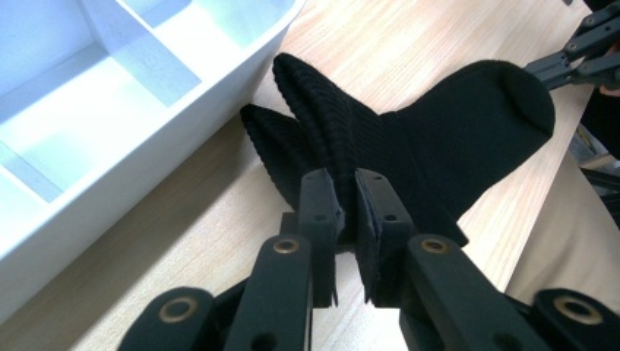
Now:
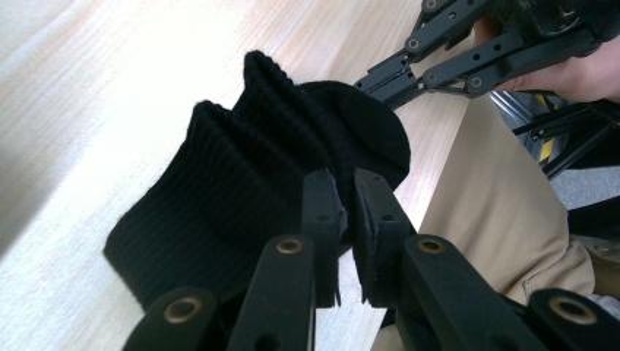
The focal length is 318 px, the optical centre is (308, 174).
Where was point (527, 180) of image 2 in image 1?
[603, 234]
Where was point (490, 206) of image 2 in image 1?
[568, 250]
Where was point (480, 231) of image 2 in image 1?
[557, 271]
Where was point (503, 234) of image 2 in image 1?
[580, 279]
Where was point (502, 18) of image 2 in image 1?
out of view
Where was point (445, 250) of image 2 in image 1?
on the gripper
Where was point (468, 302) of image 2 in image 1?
on the gripper
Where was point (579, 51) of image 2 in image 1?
out of view
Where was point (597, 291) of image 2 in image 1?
out of view
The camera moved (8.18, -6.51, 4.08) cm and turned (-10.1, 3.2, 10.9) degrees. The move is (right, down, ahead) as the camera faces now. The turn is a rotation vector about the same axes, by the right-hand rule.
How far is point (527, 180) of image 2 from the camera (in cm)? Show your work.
Same point in image 1: (603, 234)
Lens distortion: small
With the camera's turn undone = (603, 234) rotated by (10.1, -3.2, -10.9) degrees = (572, 124)
Parallax in y = 124 - 180 = -56 px
Pixels from centre = 124 - 174 = -50 px
Depth = (focal length · move down - pixels from centre · move ahead) / parallax = (318 · (-6.51) - (-50) · 4.08) / (-56) = (-2070.18 - (-204)) / (-56) = -1866.18 / (-56) = 33.3 cm
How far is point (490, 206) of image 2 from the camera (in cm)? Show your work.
Same point in image 1: (568, 250)
Lens distortion: small
With the camera's turn undone = (568, 250) rotated by (10.1, -3.2, -10.9) degrees = (541, 145)
Parallax in y = 145 - 206 = -61 px
Pixels from centre = 145 - 174 = -29 px
Depth = (focal length · move down - pixels from centre · move ahead) / parallax = (318 · (-6.51) - (-29) · 4.08) / (-61) = (-2070.18 - (-118.32)) / (-61) = -1951.86 / (-61) = 32.0 cm
